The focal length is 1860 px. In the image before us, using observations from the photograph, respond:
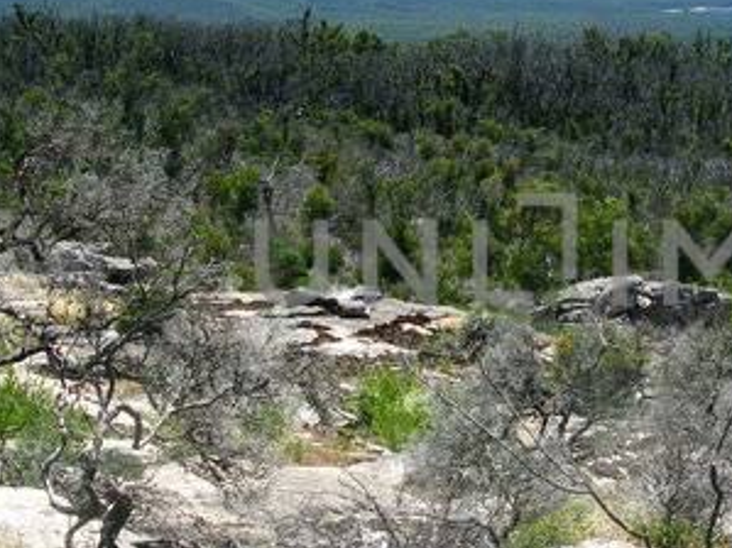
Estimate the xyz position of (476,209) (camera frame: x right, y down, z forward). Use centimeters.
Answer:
(196, -110, 3210)

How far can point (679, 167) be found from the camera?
41.5m

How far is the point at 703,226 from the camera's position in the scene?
3030cm

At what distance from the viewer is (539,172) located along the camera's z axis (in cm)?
3949

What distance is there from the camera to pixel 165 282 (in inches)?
517

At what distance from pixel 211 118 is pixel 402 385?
2800 cm

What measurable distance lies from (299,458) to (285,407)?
1054 millimetres

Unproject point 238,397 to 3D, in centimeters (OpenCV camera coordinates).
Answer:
(-64, 69, 1078)

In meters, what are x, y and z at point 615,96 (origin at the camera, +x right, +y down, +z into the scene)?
(7.17, -5.07, 52.90)

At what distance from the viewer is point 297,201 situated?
29.5 m

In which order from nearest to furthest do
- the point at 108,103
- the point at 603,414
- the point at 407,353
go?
the point at 603,414
the point at 407,353
the point at 108,103

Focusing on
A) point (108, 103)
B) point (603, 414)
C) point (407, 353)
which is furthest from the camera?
point (108, 103)

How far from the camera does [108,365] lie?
993 cm

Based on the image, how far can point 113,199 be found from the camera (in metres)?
13.6

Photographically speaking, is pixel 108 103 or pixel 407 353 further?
pixel 108 103

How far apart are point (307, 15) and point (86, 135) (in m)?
46.7

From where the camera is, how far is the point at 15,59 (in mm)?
49400

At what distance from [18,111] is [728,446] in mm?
27716

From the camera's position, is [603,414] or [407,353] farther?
[407,353]

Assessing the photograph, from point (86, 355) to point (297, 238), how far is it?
49.8ft

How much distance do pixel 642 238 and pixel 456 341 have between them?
35.7 feet

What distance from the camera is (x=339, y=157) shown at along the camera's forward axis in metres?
37.1
